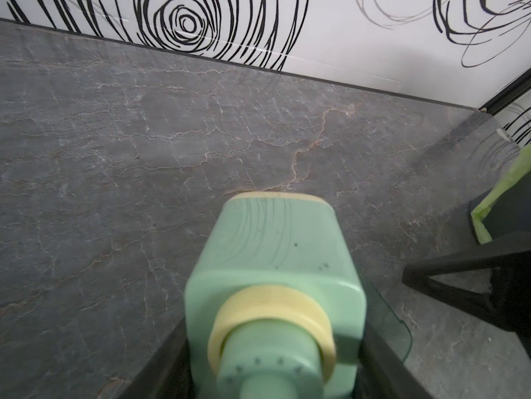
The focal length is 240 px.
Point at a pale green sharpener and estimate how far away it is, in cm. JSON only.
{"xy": [276, 240], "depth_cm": 8.2}
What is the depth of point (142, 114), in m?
0.22
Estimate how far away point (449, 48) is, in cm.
45.0
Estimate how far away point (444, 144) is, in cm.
42.2
